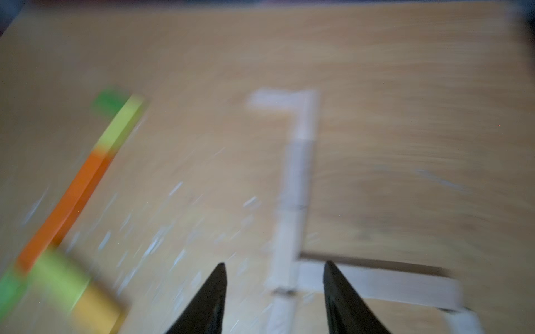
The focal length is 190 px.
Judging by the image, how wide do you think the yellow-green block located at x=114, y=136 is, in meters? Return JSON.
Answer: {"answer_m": 0.036}
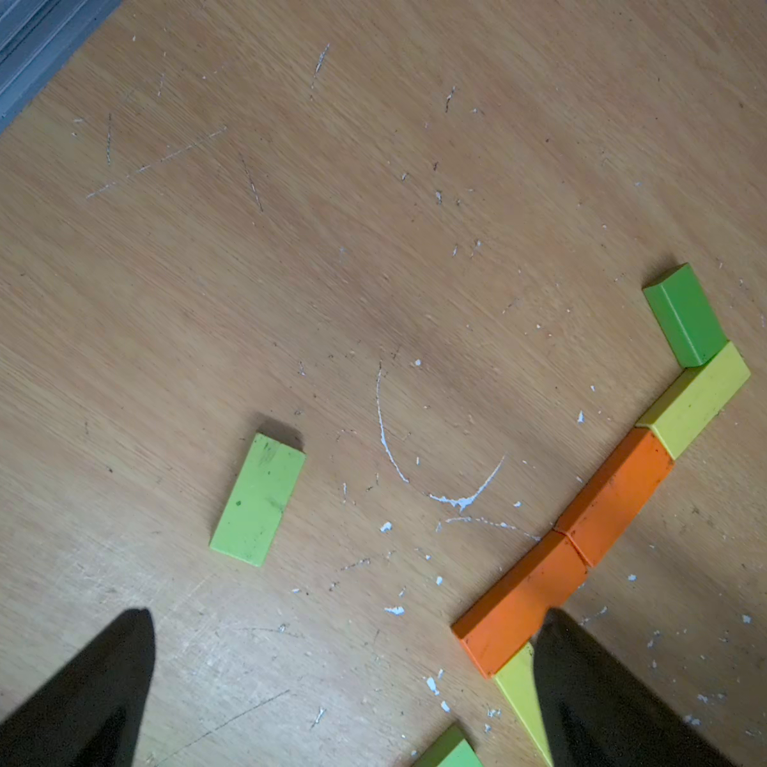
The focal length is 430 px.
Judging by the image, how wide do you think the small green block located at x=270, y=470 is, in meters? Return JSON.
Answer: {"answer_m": 0.029}
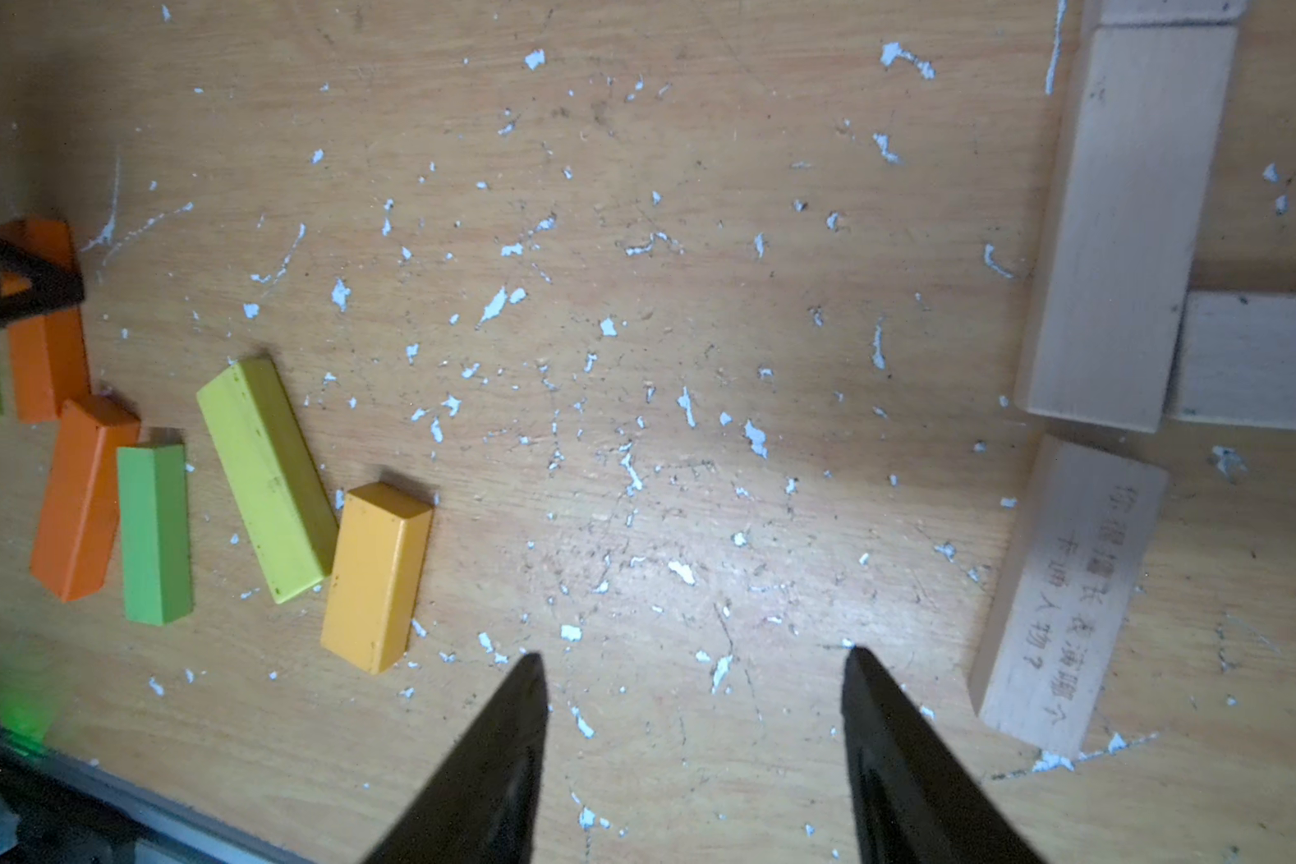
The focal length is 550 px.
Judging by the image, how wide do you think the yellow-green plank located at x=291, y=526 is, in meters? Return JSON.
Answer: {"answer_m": 0.033}
